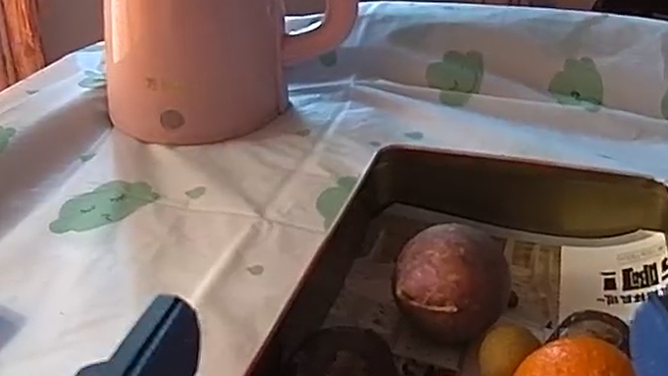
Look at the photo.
Tell me the width of the round purple-brown fruit at (454, 276) in the real world. In millimeters, please.
~46 millimetres.

What's farther from the viewpoint: the pink kettle or the round purple-brown fruit at (454, 276)?
The pink kettle.

